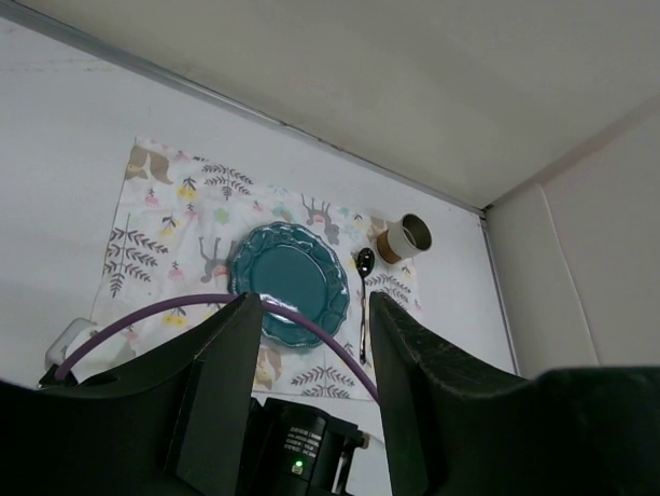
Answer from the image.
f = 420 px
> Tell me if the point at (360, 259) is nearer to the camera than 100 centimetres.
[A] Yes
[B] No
A
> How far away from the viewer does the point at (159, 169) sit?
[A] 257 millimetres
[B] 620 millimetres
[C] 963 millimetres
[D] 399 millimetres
B
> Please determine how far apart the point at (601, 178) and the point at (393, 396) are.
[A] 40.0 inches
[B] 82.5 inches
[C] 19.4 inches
A
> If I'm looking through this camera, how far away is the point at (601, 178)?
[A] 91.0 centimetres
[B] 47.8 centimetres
A
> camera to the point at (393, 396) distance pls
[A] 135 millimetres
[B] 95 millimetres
B
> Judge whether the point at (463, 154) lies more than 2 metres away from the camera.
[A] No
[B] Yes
A
